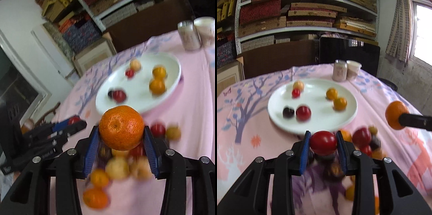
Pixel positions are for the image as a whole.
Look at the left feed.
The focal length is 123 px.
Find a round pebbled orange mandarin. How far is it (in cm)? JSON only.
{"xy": [121, 127], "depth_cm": 10.3}
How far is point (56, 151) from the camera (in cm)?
13.8
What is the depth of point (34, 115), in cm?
112.3
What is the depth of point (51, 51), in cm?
131.1
